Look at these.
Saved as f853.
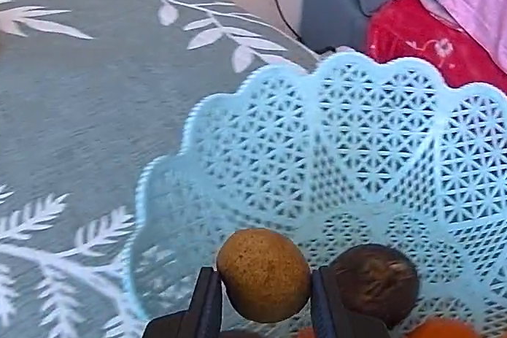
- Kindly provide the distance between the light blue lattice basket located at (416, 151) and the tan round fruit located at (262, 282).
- Estimated: 15.2 cm.
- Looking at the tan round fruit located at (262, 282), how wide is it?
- Around 2.3 cm, I'd say.
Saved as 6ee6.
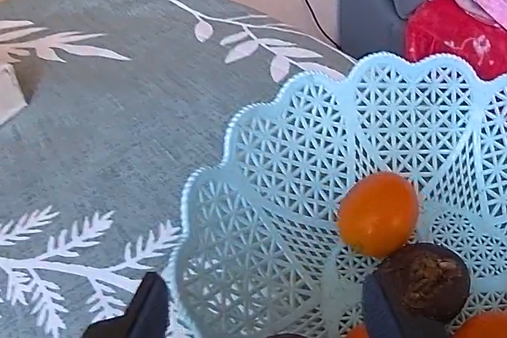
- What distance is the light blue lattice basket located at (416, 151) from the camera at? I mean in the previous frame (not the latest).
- It's 23.5 cm away.
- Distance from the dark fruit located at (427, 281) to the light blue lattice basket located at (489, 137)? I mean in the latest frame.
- Best guess: 9.8 cm.
